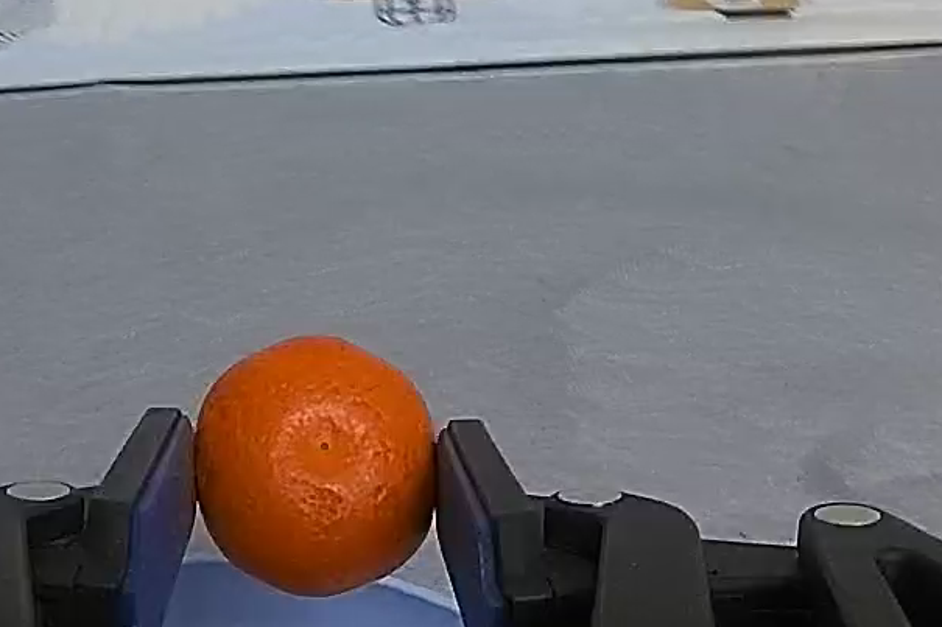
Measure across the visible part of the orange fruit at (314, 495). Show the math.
True span ≈ 3.3 cm
Edges: (314, 336), (314, 595)
Span in pixels = 595 - 336 = 259 px
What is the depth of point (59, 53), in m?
0.459
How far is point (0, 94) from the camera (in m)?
0.441
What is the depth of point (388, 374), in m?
0.146
